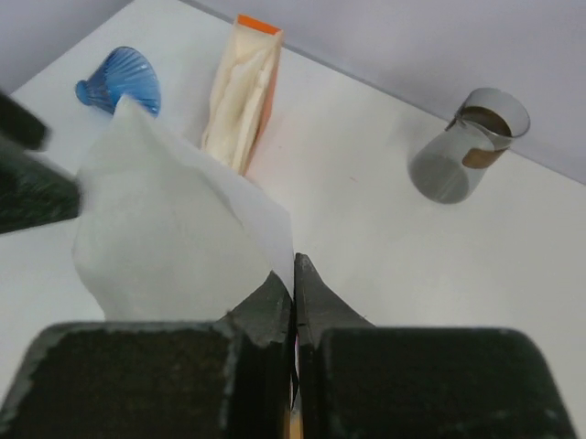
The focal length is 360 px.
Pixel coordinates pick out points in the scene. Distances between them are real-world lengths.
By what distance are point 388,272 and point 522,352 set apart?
0.397 meters

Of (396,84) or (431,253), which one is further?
(396,84)

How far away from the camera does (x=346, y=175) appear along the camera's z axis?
473mm

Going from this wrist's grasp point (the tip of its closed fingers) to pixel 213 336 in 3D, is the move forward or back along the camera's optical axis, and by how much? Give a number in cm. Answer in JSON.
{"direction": "back", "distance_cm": 11.6}

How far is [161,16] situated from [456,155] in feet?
1.631

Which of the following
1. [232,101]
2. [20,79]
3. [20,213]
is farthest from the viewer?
[20,79]

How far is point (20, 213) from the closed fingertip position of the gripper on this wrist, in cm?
9.5

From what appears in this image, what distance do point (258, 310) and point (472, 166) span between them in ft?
1.319

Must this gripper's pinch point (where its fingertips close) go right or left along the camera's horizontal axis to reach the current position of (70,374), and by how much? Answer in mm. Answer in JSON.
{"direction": "left", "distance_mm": 19}

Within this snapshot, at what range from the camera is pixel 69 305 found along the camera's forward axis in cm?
35.4

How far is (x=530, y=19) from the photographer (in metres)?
0.403

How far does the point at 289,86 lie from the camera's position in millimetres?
532

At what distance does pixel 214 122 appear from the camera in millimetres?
410

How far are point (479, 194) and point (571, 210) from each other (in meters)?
0.138

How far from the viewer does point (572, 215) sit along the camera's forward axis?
0.493 metres

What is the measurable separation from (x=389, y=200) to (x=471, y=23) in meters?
0.236

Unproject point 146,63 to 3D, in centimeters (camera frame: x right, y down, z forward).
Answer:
(-19.6, -20.6, 46.0)

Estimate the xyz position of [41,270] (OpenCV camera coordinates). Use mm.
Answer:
(-264, 50, 366)

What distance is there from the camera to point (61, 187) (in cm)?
11.3

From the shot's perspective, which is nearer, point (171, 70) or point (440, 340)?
point (440, 340)

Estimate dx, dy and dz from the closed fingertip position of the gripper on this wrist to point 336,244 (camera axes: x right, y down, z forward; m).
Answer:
(0.048, 0.010, 0.275)

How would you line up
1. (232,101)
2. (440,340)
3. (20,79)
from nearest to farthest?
1. (440,340)
2. (232,101)
3. (20,79)

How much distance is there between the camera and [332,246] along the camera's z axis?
0.423 metres

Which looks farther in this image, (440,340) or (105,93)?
(105,93)

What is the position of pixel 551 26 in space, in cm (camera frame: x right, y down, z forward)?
(28.7, -22.0, 40.0)

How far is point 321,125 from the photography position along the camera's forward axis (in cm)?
50.6

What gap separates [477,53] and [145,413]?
1.790ft
